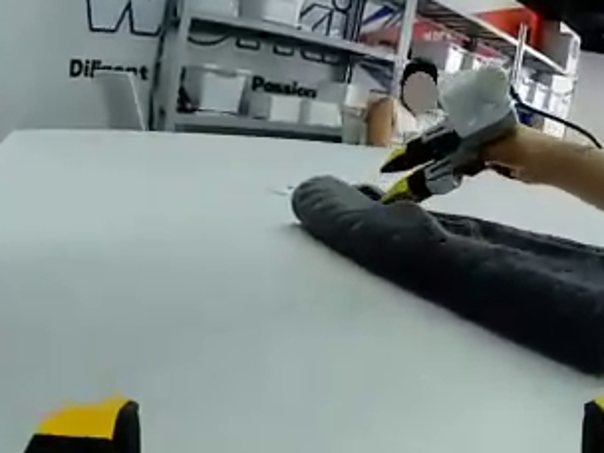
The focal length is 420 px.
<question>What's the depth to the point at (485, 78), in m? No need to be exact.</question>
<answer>0.35 m</answer>
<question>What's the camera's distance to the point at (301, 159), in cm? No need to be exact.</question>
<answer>90 cm</answer>
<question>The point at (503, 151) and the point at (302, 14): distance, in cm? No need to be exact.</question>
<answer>283 cm</answer>
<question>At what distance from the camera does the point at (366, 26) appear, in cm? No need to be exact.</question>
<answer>305 cm</answer>
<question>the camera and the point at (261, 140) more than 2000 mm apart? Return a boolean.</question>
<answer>false</answer>
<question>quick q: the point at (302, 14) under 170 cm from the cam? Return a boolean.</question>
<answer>false</answer>
